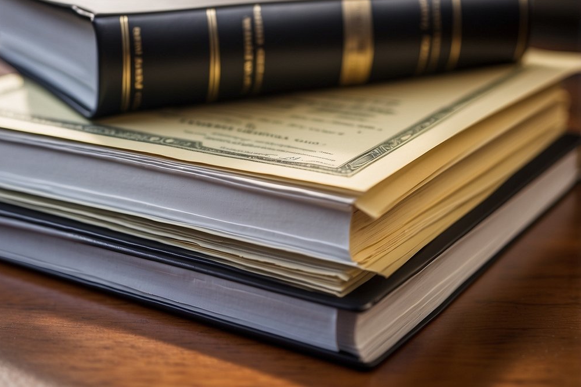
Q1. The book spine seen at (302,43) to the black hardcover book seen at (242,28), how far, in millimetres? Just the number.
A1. 36

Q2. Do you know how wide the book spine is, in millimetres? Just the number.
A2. 41

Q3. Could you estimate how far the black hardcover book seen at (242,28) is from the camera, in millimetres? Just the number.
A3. 542

